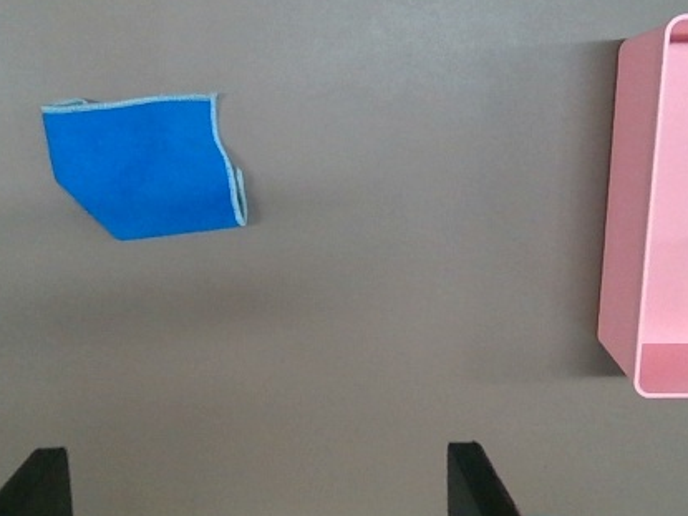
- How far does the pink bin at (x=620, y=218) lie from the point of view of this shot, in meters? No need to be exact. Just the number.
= 0.60
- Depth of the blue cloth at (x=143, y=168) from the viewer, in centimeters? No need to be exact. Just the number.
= 60
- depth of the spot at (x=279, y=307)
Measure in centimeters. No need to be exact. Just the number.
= 66
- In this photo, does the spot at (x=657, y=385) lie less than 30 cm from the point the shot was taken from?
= no
